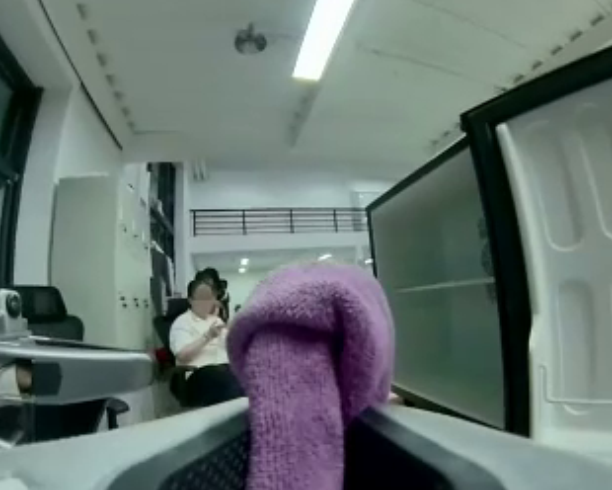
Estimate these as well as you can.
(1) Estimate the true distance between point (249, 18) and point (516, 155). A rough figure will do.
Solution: Roughly 215 cm in a straight line.
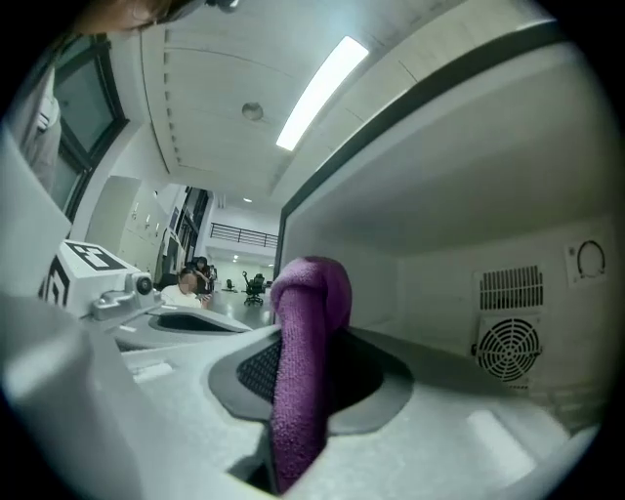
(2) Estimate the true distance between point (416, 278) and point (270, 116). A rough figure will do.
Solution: Roughly 200 cm in a straight line.
